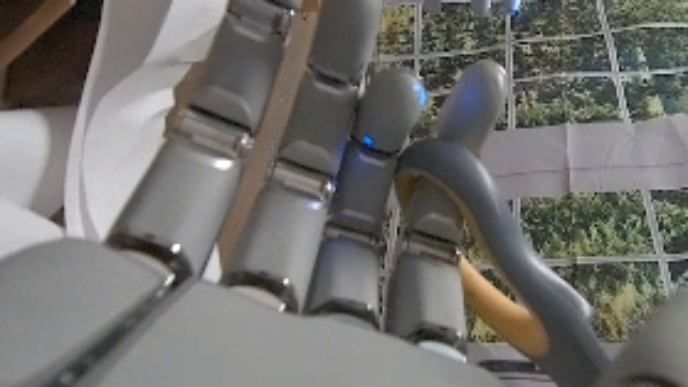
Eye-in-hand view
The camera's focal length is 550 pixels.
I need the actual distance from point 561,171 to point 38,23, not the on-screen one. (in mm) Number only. 761
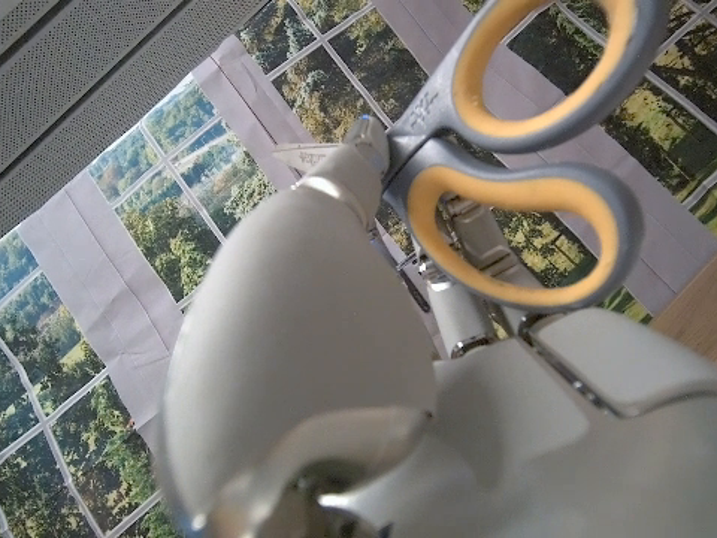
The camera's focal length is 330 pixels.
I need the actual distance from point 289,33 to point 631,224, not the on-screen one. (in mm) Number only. 681
